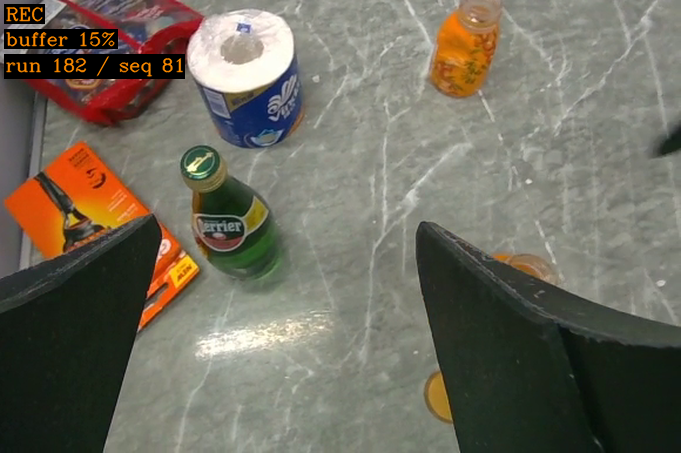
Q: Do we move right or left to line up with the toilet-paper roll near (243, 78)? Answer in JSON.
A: {"result": "left"}
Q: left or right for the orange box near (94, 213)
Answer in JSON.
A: {"result": "left"}
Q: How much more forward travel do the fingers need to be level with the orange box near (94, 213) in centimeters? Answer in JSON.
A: {"result_cm": 17.7}
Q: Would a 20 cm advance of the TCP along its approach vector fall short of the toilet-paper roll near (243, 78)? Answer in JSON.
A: {"result": true}
